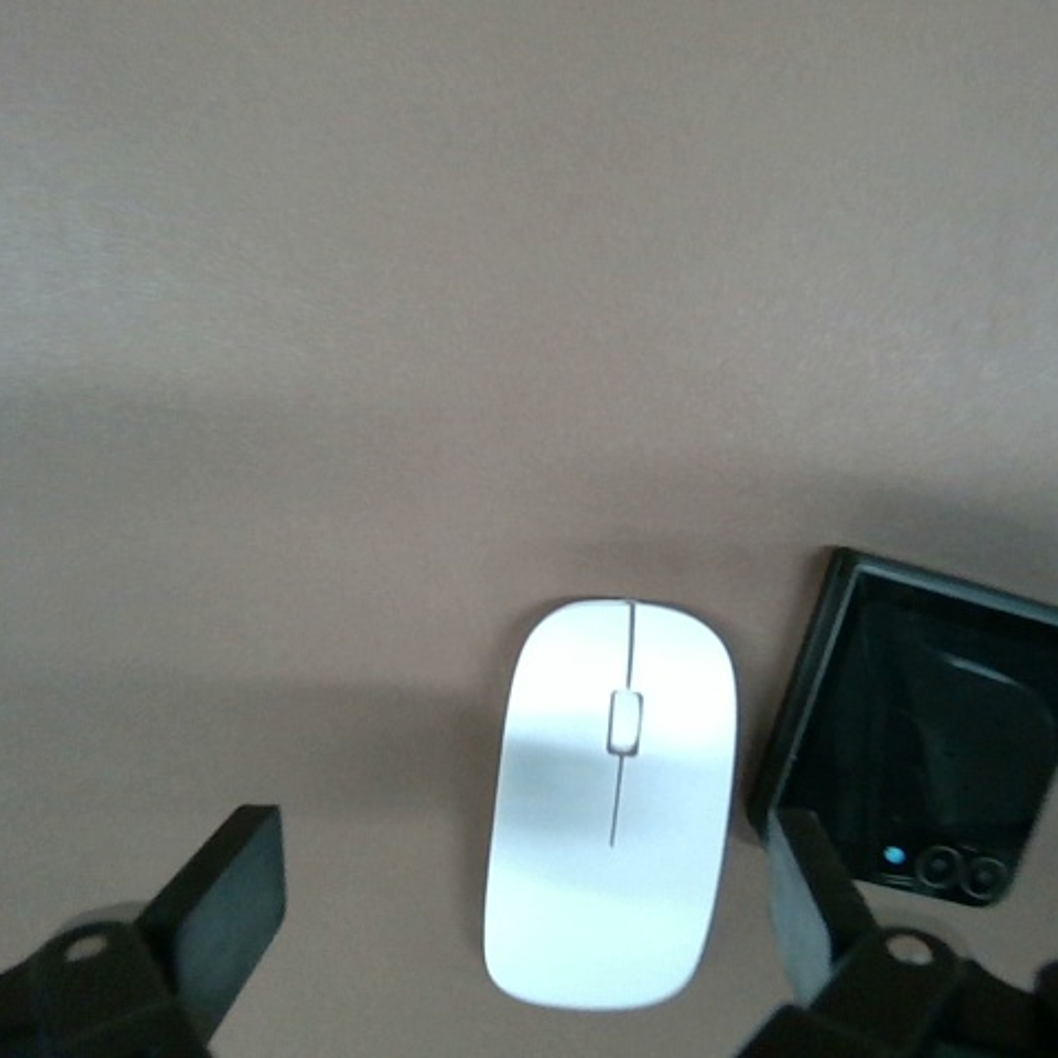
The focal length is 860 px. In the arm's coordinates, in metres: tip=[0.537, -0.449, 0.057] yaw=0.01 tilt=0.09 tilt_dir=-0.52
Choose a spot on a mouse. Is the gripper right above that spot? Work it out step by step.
Mouse: pixel (616, 801)
Where the gripper would land: (524, 779)
Offset right in the image ≈ 0.022 m
Offset up in the image ≈ -0.005 m
Image right, in the arm's axes = (cos(yaw), sin(yaw)) = (cos(0.01), sin(0.01)) = (1.000, 0.010)
Image up, in the arm's axes = (-sin(yaw), cos(yaw)) = (-0.010, 1.000)
Move = offset right × image right + offset up × image up = 0.022 × (1.000, 0.010) + (-0.005) × (-0.010, 1.000) = (0.022, -0.005) m
New position = tip + move = (0.537, -0.449) + (0.022, -0.005) = (0.559, -0.454) m
Distance to move = √(0.022² + (-0.005)²) = 0.023 m
Lined up (within 0.02 m)? 0.023 ≥ 0.02, so no
